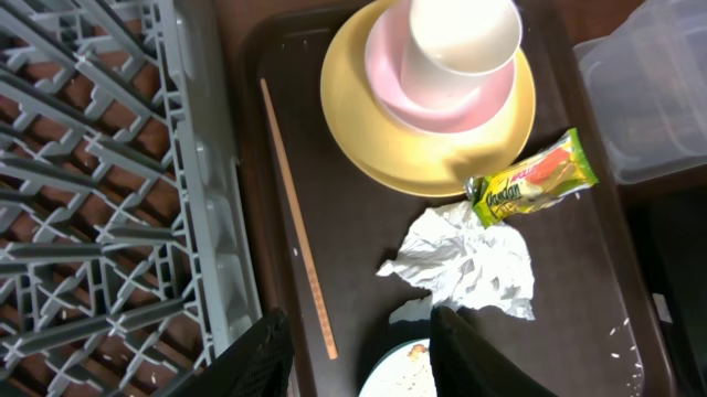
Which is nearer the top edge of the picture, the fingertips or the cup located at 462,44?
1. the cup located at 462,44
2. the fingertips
1
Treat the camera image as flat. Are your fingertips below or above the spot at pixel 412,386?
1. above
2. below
1
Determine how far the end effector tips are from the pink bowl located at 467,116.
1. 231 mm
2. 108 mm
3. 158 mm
1
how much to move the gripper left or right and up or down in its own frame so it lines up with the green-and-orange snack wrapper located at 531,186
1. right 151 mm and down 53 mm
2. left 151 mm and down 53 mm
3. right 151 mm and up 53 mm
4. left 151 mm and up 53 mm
1
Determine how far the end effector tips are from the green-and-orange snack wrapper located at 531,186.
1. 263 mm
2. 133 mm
1
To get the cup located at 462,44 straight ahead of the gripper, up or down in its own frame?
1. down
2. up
2
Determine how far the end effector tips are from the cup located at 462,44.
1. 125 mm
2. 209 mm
2
